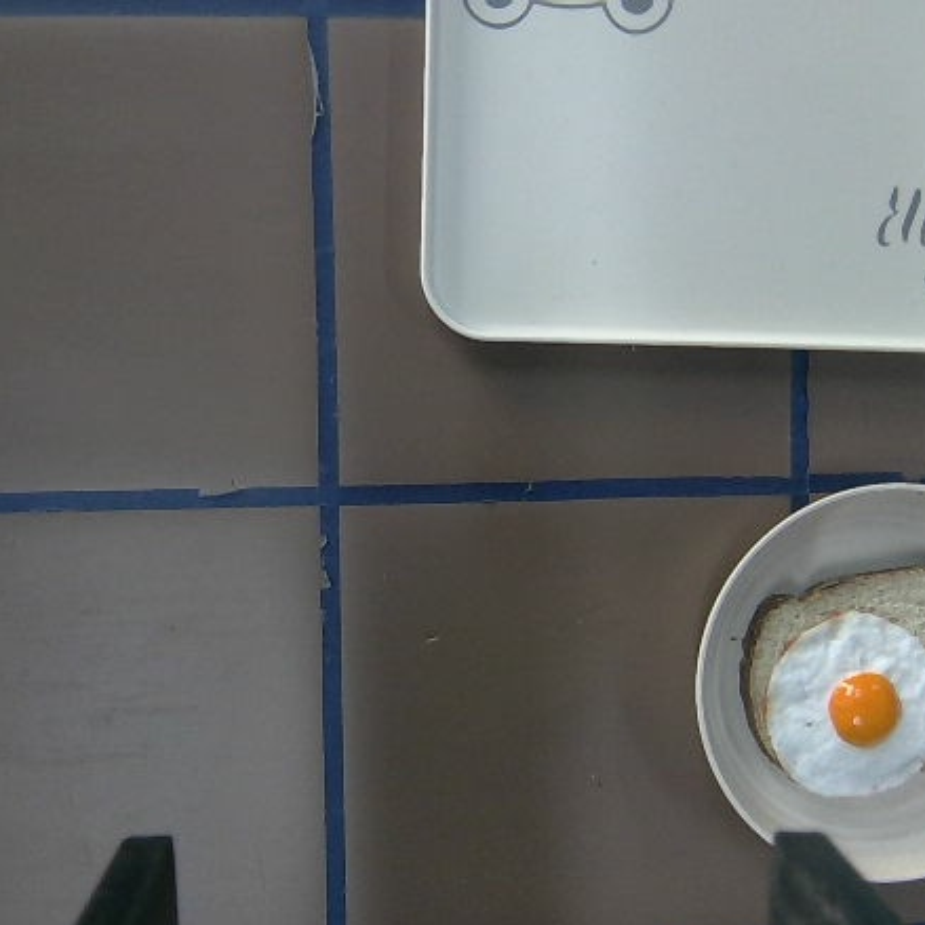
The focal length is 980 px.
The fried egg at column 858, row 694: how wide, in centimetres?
9
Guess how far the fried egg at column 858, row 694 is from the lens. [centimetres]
47
